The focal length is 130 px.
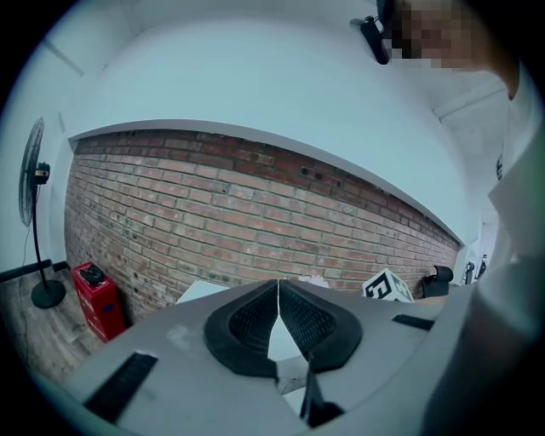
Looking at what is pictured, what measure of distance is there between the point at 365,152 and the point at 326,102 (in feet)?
0.939

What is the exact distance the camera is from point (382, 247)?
66.1 cm

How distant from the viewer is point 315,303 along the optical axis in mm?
64

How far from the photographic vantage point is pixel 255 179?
56.4 centimetres

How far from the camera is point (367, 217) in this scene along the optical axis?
0.639 metres

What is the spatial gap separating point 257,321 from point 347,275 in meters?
0.751

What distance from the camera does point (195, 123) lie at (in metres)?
0.415

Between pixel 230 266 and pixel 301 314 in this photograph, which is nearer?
pixel 301 314

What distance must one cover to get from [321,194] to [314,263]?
34.4 centimetres

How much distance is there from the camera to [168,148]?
504mm

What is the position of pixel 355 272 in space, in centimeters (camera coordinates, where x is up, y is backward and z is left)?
(-31.6, -64.0, -47.2)

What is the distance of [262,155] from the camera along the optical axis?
1.848ft

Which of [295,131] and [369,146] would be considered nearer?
[295,131]

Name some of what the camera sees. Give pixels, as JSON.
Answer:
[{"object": "red box", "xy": [93, 293]}, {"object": "standing fan", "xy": [31, 217]}]

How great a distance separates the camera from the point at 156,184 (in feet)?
1.652

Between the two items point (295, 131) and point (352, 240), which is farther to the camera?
point (352, 240)

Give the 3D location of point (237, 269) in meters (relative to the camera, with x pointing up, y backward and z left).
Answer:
(-0.242, -0.562, 0.171)

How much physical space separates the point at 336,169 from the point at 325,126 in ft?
0.775
